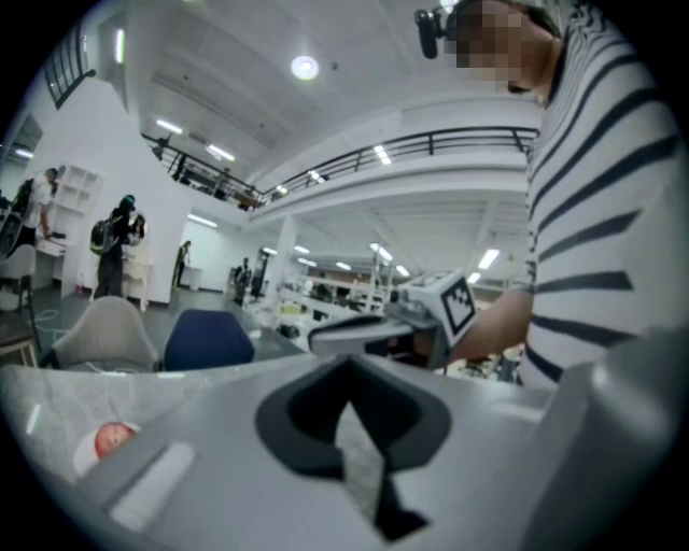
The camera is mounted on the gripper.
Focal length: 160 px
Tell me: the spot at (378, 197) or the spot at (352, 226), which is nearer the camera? The spot at (378, 197)
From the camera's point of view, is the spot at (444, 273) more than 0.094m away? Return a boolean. True
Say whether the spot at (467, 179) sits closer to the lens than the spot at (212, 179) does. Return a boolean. True
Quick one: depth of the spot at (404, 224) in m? 3.11m
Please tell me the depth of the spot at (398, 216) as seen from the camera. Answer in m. 2.91m
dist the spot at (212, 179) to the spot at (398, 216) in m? 5.27m
